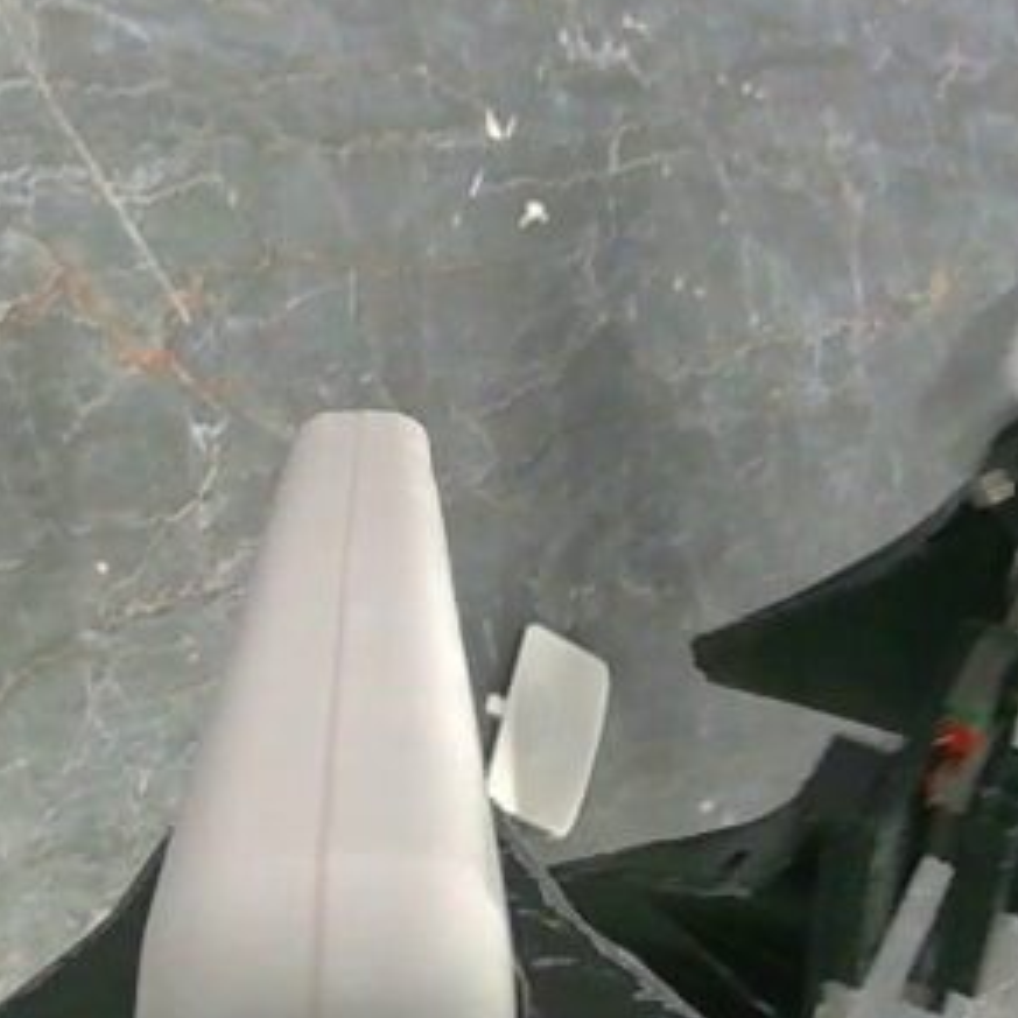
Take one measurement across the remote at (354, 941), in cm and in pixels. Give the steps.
Real size ~ 1.9 cm
Edge pixels: (145, 941), (509, 941)
Size in pixels = 509 - 145 = 364 px
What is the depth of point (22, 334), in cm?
29.3
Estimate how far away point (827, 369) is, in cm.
50.2
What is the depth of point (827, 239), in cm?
50.3
